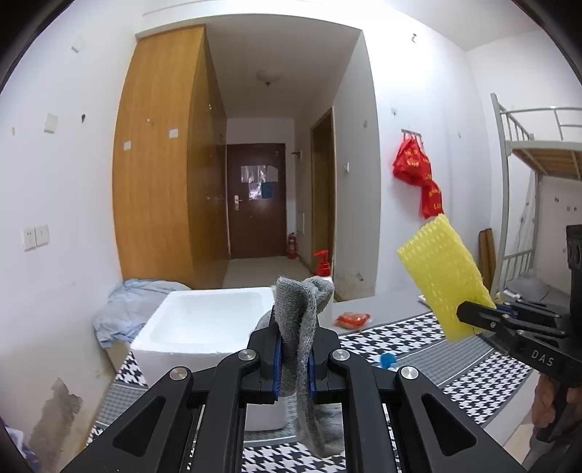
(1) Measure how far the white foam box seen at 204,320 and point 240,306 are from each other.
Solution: 7.2 centimetres
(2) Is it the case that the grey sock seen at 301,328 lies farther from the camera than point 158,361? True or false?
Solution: False
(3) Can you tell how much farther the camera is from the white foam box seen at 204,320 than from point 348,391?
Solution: 29.1 centimetres
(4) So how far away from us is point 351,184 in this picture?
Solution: 182.7 centimetres
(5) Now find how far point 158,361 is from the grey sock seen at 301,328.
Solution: 19.9 centimetres
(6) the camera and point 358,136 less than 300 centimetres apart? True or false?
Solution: True
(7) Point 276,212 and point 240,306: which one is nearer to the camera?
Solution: Point 240,306
